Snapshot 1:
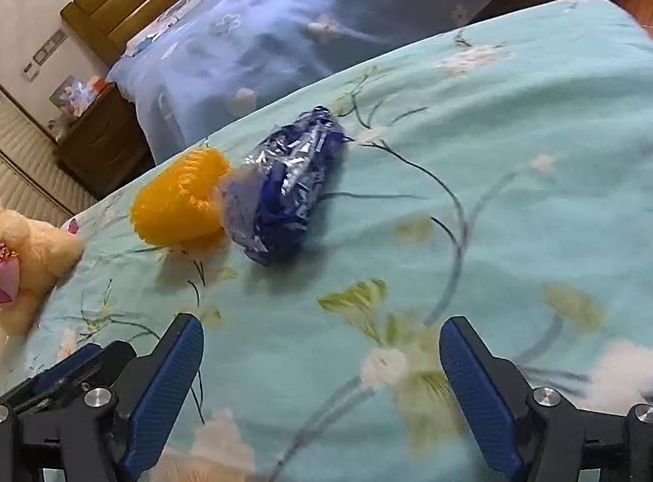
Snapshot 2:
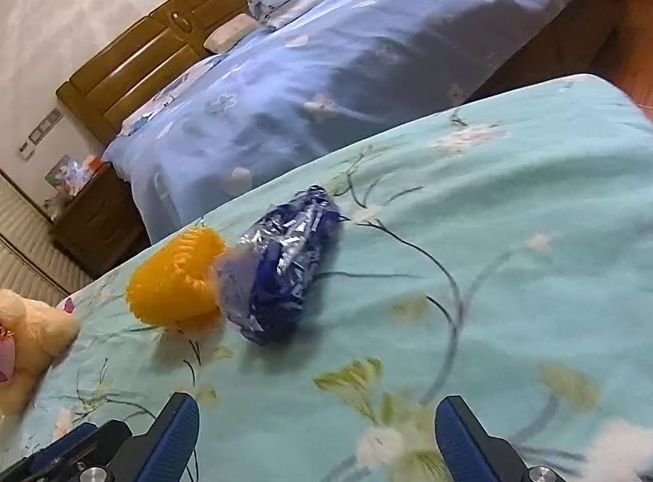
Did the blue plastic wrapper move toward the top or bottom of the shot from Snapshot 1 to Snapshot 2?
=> bottom
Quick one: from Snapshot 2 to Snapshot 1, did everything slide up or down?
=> up
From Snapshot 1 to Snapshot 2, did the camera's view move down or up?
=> up
